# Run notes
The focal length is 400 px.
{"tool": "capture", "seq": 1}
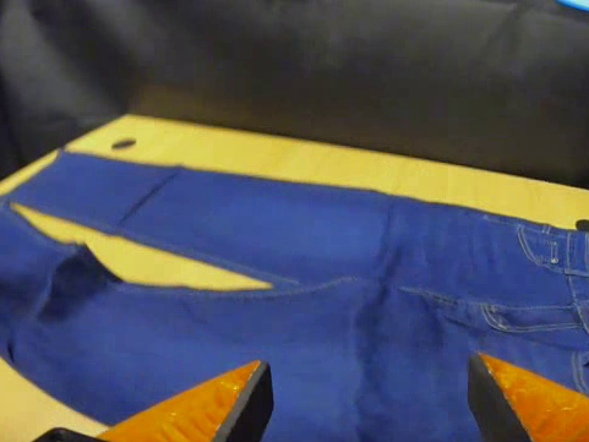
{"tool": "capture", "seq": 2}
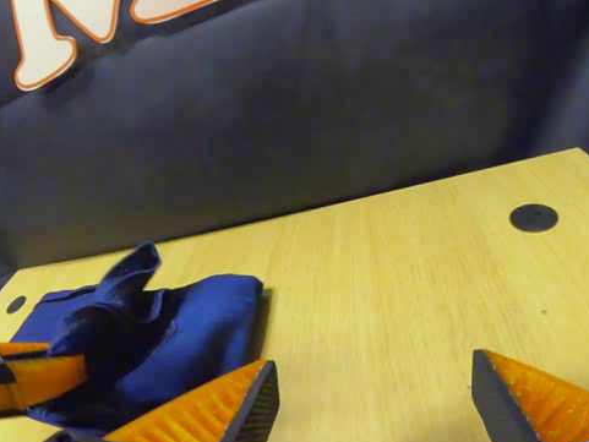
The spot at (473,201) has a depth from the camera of 47 cm.
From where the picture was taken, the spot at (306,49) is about 43 cm away.
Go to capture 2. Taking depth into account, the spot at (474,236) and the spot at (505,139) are 20 cm apart.
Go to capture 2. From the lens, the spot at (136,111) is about 48 cm away.
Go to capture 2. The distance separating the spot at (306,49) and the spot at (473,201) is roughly 30 cm.
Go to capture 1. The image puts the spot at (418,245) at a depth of 42 cm.
